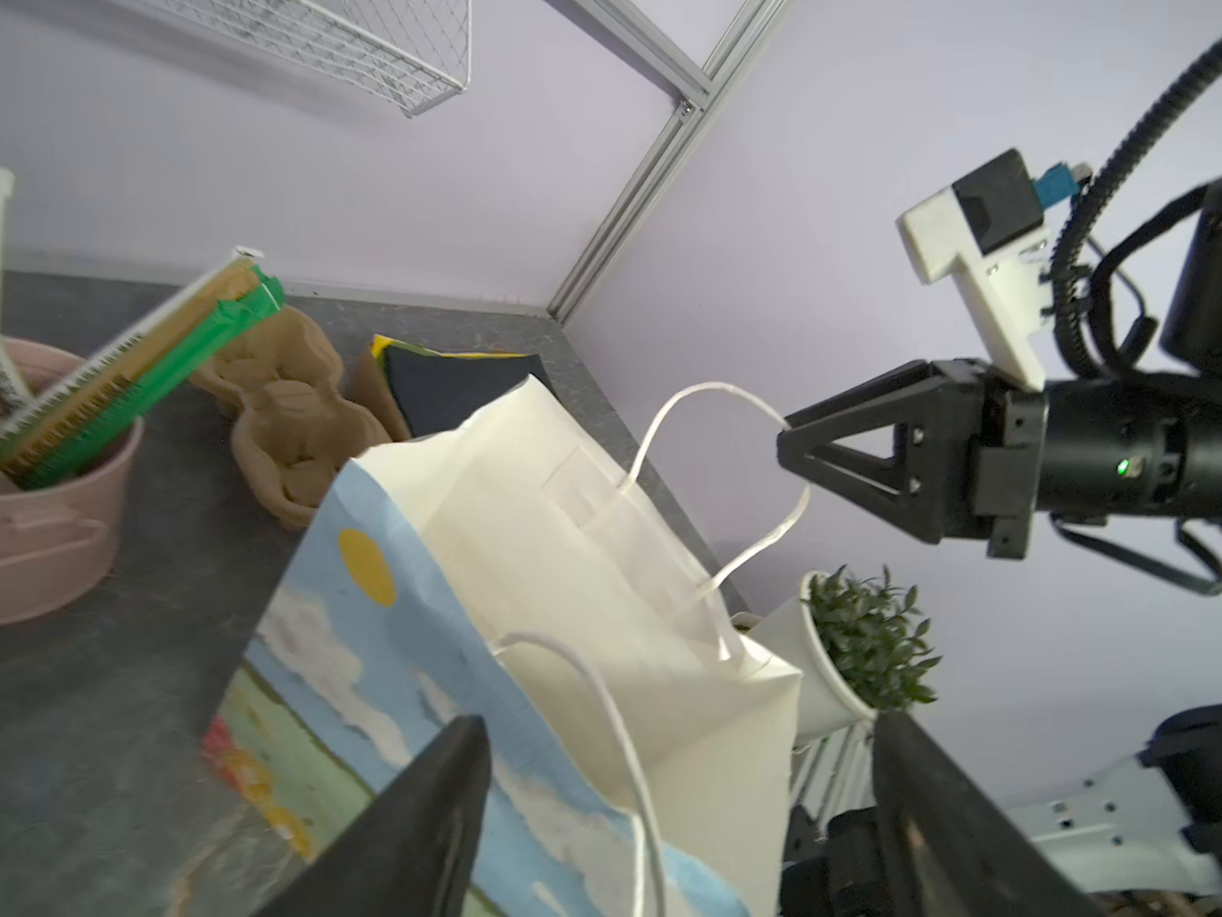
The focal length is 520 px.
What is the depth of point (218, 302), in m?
0.262
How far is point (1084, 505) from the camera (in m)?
0.216
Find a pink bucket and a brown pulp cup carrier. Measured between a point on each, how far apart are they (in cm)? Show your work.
Pink bucket: pixel (57, 539), depth ≈ 25.8 cm
Brown pulp cup carrier: pixel (266, 390), depth ≈ 40.3 cm
Difference in the image plane ≈ 8.7 cm
Depth difference = 40.3 - 25.8 = 14.5 cm
Straight-line distance = sqrt(difference in the image plane^2 + depth difference^2) = sqrt(8.7^2 + 14.5^2) = 16.9 cm
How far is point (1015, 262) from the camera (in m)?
0.202
